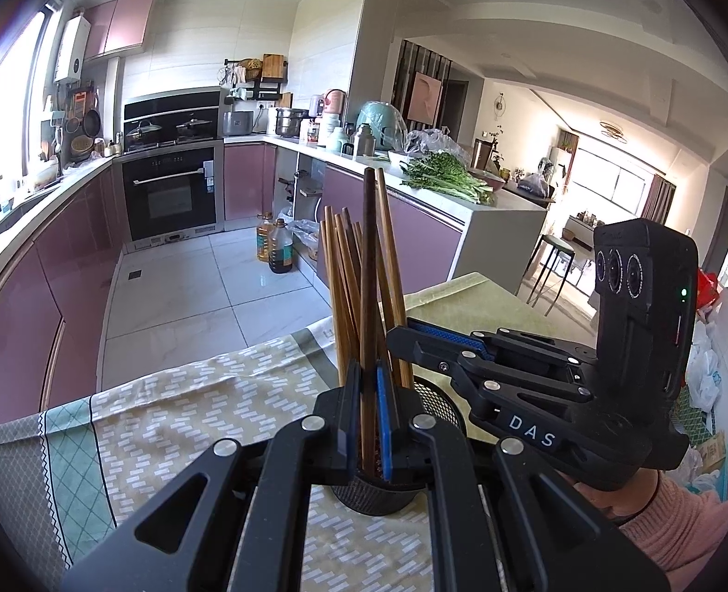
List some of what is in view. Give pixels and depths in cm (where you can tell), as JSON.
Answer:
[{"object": "black mesh holder", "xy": [377, 493]}, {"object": "dark brown chopstick", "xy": [369, 273], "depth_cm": 12.5}, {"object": "tiled kitchen floor", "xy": [187, 291], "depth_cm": 148.2}, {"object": "oven", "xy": [171, 198], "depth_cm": 172.1}]

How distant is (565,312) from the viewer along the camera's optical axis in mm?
2519

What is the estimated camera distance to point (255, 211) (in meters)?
2.231

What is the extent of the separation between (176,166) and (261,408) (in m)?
2.146

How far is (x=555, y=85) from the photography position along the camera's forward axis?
8.225 ft

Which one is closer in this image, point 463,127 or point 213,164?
point 213,164

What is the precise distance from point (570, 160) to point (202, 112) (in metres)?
7.201

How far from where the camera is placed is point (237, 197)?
2.069 m

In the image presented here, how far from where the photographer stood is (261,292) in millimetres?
1600

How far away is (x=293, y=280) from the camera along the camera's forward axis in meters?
1.746

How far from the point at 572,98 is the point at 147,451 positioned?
16.072ft

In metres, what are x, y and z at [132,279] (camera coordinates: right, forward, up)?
(-1.562, 1.451, 0.108)

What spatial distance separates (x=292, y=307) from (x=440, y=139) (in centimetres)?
112.7

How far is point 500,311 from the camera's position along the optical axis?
1.489ft

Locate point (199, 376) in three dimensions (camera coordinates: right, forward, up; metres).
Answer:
(-0.175, 0.258, -0.085)

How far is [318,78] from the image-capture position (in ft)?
5.398

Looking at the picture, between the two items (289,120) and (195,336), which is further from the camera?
(289,120)

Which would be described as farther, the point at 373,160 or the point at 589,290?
the point at 589,290
